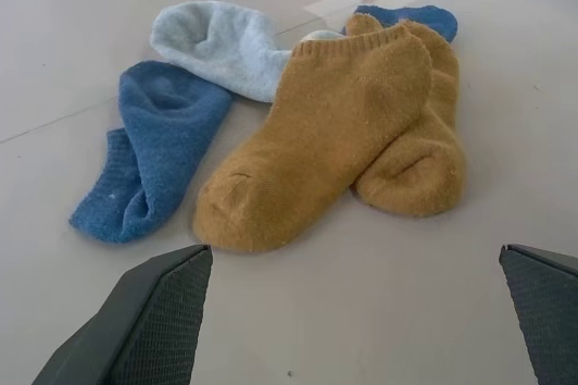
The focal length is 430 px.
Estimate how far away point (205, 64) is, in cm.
29.6
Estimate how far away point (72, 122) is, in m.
0.276
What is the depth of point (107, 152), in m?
0.258
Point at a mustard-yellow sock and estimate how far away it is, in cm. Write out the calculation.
Pixel: (349, 95)
Edge pixels: (274, 103), (353, 182)
Size in pixels = √((353 − 274)² + (182 − 103)²) = 112 px
Actual size ≈ 6.7 cm
Distance from the camera = focal length × actual size ÷ size in pixels = 430 × 6.7 ÷ 112 = 25.7 cm
